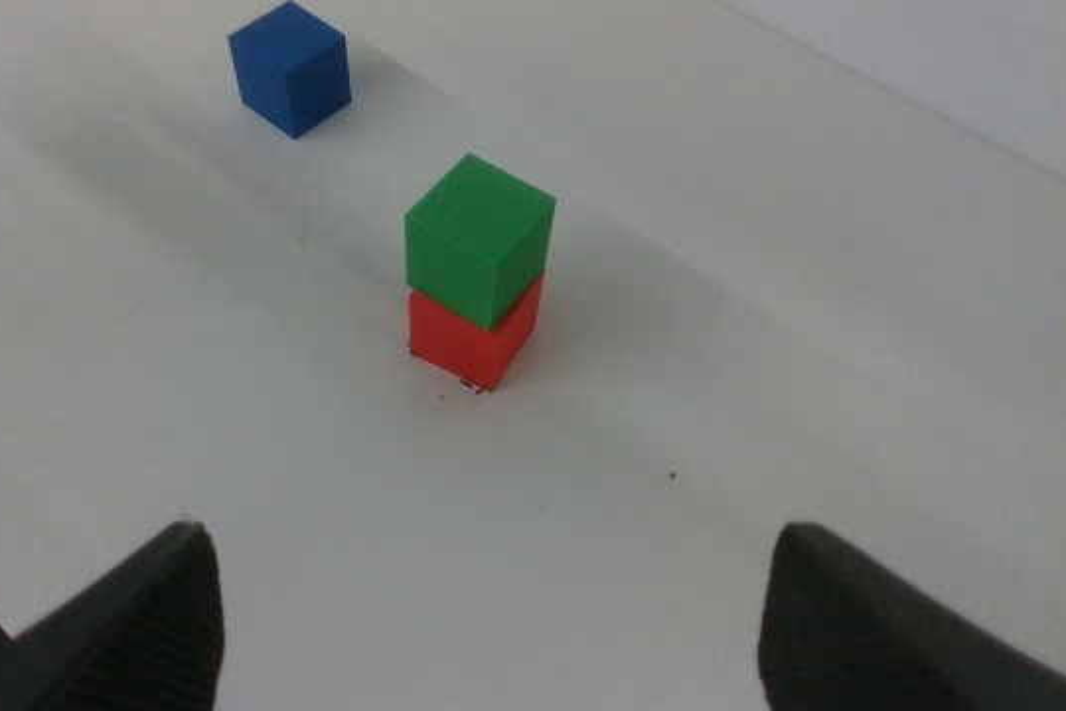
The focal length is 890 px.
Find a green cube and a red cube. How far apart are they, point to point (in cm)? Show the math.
Green cube: at (480, 220), depth ≈ 39.3 cm
Red cube: at (472, 352), depth ≈ 44.6 cm
Offset across the image ≈ 5.8 cm
Depth offset = 44.6 − 39.3 = 5.3 cm
Straight-line distance = √(offset across the image² + depth offset²) = √(5.8² + 5.3²) = 7.9 cm
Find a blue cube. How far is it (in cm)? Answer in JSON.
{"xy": [289, 48], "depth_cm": 52.2}
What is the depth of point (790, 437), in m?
0.46
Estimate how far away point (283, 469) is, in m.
0.44
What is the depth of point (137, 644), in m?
0.09
